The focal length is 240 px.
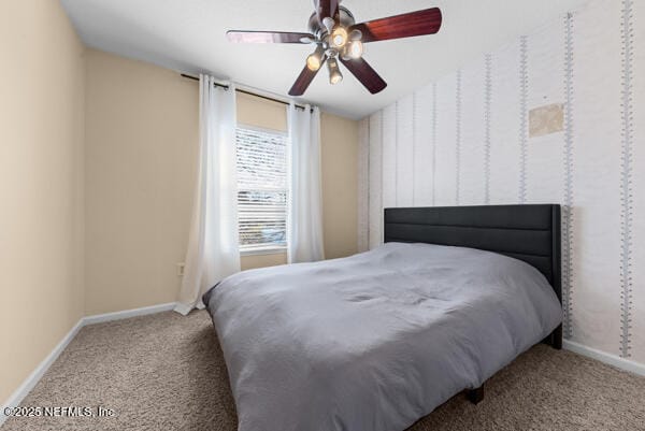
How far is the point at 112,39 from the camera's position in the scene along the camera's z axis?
2.11 metres

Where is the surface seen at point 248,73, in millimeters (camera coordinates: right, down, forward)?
(-789, -1520, 2604)

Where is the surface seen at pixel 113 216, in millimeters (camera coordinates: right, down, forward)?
(-1985, 10, 2309)

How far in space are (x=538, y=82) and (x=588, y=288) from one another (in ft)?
5.30

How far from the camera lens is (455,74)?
99.5 inches

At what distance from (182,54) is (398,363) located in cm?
297

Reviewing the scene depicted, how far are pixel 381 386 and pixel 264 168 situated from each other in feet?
8.97

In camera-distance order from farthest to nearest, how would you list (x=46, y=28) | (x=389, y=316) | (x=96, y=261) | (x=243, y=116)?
(x=243, y=116), (x=96, y=261), (x=46, y=28), (x=389, y=316)

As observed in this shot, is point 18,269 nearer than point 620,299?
Yes

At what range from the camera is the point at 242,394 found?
0.97 meters

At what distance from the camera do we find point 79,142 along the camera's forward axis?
209 cm

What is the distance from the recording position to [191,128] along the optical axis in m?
2.67

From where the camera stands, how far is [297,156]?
323 cm

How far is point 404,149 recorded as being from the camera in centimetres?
309

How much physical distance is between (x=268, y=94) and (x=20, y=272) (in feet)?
8.74

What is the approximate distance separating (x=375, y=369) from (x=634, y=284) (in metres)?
1.93

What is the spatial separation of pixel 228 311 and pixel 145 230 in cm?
157

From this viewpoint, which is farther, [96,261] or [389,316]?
[96,261]

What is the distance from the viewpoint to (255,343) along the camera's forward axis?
112 cm

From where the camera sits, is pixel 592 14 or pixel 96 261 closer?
pixel 592 14

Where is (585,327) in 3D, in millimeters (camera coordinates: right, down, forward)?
(1880, 800, 1739)

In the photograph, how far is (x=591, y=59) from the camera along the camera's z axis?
171cm

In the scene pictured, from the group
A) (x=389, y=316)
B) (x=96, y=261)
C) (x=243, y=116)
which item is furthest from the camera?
(x=243, y=116)
